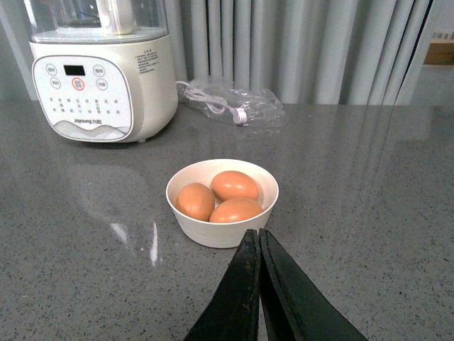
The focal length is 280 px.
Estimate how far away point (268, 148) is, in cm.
48.7
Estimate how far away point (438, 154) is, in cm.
46.6
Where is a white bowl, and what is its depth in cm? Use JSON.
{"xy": [213, 234], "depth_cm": 26.4}
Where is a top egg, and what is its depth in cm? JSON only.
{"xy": [230, 184], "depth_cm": 32.2}
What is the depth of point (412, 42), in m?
0.603
